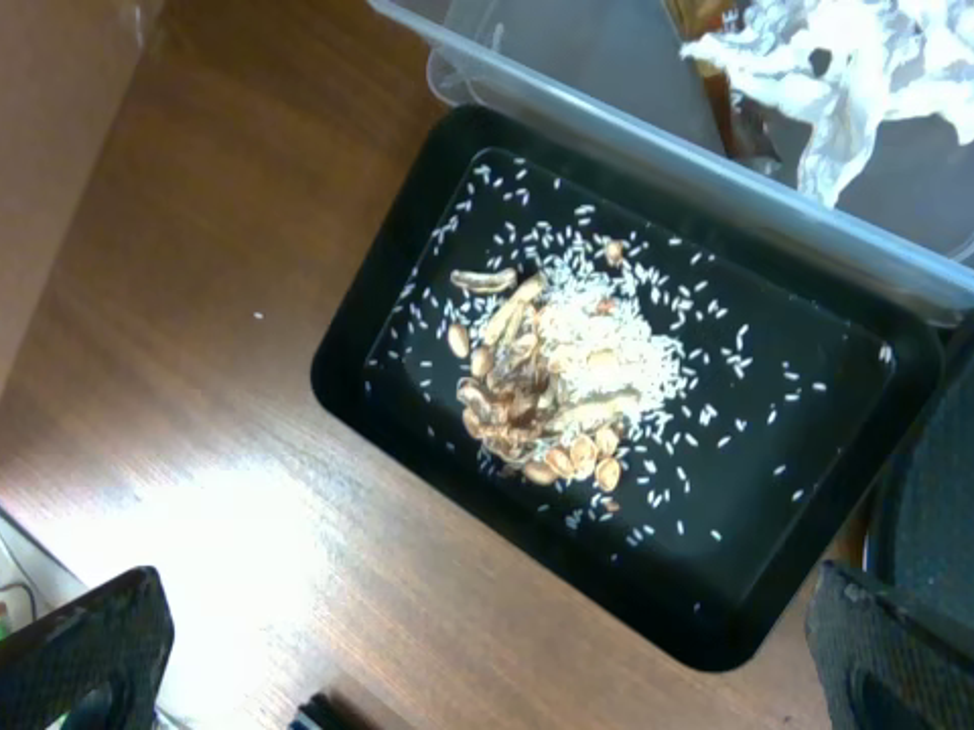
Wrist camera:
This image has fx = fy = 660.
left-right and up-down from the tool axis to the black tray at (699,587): Right: 10.6 centimetres, down: 18.0 centimetres.
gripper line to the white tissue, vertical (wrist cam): Up: 7.1 centimetres.
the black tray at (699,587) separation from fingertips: 27.9 centimetres.
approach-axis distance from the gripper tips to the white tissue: 23.8 centimetres.
